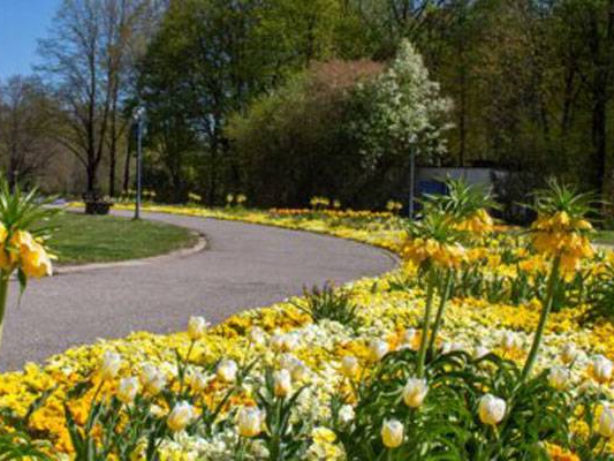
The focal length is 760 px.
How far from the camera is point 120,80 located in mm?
42756

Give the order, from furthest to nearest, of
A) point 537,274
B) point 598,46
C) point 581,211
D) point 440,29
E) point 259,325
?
point 440,29
point 598,46
point 537,274
point 259,325
point 581,211

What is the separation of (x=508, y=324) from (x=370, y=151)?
862 inches

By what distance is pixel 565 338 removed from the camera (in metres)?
5.41

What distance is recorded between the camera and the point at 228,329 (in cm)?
537

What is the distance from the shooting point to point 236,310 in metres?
7.34

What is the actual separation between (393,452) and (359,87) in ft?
89.7

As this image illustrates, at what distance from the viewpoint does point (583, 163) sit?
3258 cm

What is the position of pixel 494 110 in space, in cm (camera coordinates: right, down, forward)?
(844, -542, 3453)

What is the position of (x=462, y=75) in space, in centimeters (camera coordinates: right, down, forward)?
(774, -773, 3819)

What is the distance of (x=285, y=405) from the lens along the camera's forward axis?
2.82m

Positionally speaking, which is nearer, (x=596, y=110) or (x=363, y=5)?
(x=596, y=110)

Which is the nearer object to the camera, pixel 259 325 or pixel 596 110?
pixel 259 325

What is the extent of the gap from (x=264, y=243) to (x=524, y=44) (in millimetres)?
23065

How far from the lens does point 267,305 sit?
765 centimetres

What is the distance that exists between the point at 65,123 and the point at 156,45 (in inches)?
312

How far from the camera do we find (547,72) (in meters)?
33.8

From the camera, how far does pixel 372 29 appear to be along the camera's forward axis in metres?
41.7

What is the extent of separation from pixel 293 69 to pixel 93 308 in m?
34.0

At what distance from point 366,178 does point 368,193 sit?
21.8 inches

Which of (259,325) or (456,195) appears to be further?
(259,325)

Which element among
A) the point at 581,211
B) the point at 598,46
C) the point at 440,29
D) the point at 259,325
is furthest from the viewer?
the point at 440,29

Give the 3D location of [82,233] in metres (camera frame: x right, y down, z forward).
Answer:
(-4.64, 0.06, 15.56)
